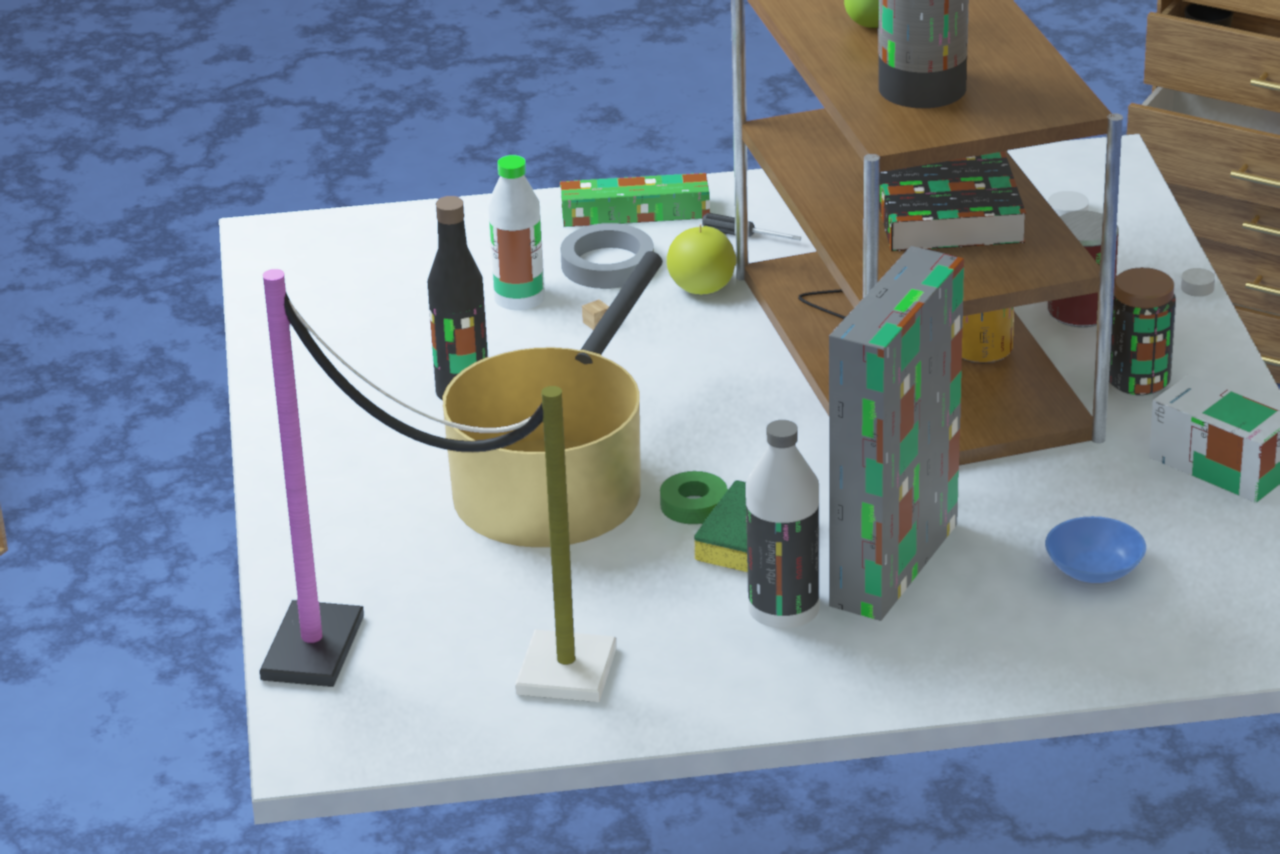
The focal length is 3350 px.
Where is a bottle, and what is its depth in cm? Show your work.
Location: (516, 239)
Edge pixels: (511, 155), (520, 309)
Size in pixels = sqrt((520 - 511)^2 + (309 - 155)^2) = 154 px
Real size: about 17.9 cm
Depth = focal length * real size / size in pixels = 3350 * 17.9 / 154 = 389.4 cm
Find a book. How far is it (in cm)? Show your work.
Location: (952, 204)
Edge pixels: (882, 219), (1019, 196)
Size in pixels = sqrt((1019 - 882)^2 + (219 - 196)^2) = 139 px
Real size: about 14.7 cm
Depth = focal length * real size / size in pixels = 3350 * 14.7 / 139 = 354.3 cm
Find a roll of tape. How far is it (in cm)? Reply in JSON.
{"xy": [602, 240], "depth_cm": 385.1}
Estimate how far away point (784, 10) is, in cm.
350.4
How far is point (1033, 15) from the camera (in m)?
6.280
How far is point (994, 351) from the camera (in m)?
3.579
